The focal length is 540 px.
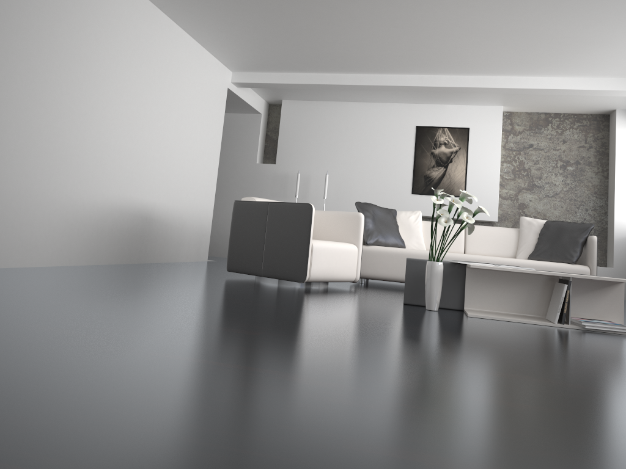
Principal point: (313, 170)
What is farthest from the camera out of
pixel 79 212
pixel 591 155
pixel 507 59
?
pixel 591 155

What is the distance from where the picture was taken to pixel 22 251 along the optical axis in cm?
377

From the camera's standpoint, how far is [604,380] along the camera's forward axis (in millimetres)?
1789

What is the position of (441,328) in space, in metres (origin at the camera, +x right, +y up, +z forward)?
(0.64, -0.79, 2.66)

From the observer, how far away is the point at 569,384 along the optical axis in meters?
1.68

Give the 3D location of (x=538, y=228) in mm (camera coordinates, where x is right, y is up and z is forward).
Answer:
(2312, -603, 5525)

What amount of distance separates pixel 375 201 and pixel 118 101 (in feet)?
13.6

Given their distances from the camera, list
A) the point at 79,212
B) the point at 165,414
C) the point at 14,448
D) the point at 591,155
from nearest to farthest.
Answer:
the point at 14,448 → the point at 165,414 → the point at 79,212 → the point at 591,155

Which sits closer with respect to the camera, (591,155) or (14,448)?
(14,448)

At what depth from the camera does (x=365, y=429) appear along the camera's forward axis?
3.60 ft

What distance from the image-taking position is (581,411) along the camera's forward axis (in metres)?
1.38

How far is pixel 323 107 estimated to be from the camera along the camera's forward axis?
8201 millimetres

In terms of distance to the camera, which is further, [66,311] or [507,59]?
[507,59]

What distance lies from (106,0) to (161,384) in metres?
4.01

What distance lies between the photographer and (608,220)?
23.9 ft

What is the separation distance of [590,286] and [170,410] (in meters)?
3.13

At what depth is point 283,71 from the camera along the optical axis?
695 centimetres

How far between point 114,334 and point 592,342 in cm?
224

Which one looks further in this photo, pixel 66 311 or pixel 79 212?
pixel 79 212

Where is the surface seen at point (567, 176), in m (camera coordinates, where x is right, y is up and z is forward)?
(3.55, -0.10, 7.52)

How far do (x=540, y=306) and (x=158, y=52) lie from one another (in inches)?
161

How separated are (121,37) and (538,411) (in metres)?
4.45

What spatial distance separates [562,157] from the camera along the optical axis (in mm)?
7575
